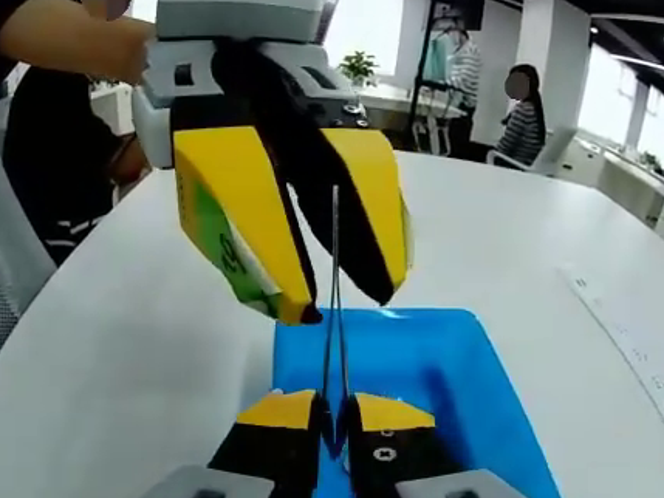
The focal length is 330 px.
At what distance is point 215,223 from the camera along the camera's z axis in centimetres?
6.9

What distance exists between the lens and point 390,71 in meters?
3.816

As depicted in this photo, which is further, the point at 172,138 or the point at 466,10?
the point at 466,10

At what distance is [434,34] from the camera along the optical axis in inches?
60.92

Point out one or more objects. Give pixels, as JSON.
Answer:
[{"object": "tweezers", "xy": [336, 271]}]

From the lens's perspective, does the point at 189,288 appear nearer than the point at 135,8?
Yes

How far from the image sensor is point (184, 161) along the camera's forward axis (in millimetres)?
70

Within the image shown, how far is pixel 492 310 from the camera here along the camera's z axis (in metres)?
0.274

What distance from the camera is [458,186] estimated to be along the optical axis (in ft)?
1.819

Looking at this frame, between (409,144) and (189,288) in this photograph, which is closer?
(189,288)

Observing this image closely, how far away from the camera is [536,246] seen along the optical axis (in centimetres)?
39.2

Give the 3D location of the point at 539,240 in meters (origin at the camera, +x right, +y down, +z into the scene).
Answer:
(0.303, -0.012, 0.409)

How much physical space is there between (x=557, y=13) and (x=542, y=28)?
333 millimetres

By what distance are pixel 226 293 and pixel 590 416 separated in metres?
0.316

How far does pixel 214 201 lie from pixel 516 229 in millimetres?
472

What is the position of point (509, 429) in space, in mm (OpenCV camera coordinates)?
(90, 92, 129)

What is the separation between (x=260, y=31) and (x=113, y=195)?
650 millimetres

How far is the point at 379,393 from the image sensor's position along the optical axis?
7.56 inches
